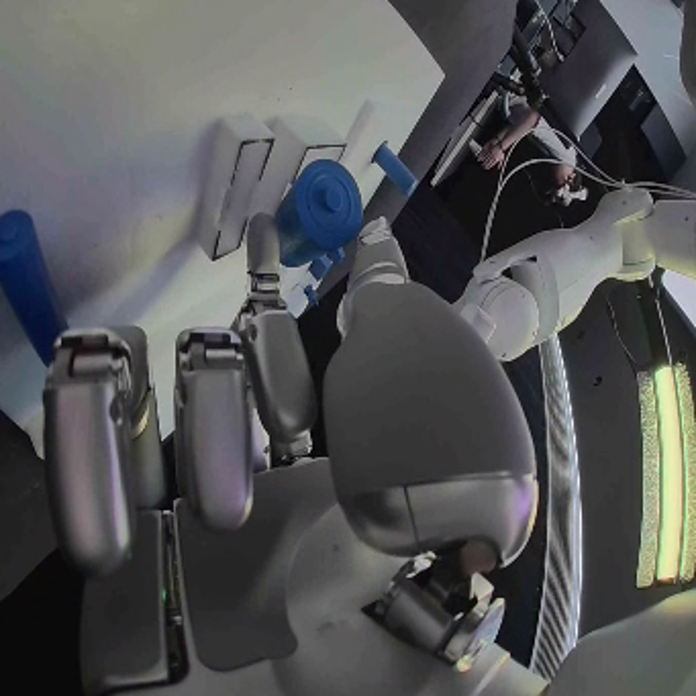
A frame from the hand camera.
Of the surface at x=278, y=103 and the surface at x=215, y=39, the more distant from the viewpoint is the surface at x=278, y=103.
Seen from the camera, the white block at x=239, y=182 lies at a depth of 10 centimeters.
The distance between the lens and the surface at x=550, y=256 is 30 centimeters.
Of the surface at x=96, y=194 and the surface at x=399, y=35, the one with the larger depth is the surface at x=399, y=35.
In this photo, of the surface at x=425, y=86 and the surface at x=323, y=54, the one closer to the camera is the surface at x=323, y=54.
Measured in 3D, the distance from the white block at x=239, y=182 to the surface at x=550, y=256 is 38 centimeters.
